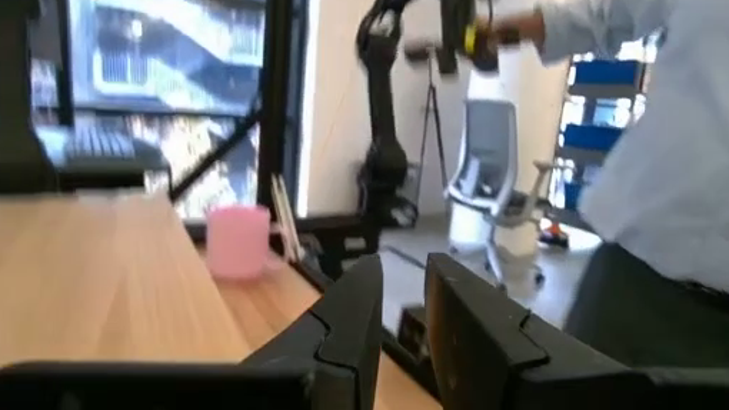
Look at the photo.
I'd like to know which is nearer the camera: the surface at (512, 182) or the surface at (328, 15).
surface at (512, 182)
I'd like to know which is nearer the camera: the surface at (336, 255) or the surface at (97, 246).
surface at (97, 246)
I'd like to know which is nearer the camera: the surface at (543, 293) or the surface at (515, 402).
surface at (515, 402)
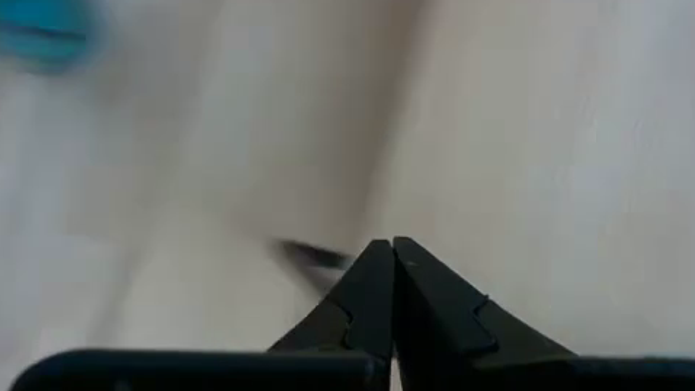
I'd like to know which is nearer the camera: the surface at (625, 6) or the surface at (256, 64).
surface at (256, 64)
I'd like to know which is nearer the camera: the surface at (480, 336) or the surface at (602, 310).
surface at (480, 336)
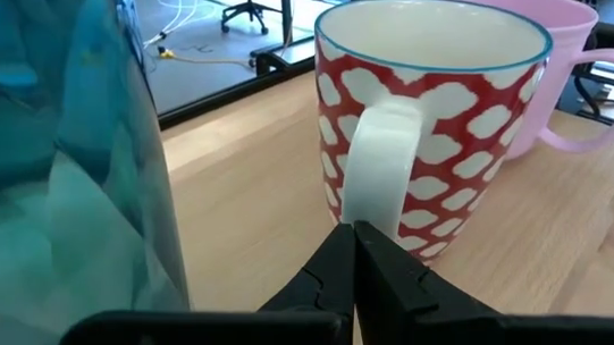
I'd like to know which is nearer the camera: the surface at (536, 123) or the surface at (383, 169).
surface at (383, 169)
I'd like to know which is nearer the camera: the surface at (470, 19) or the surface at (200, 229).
surface at (470, 19)
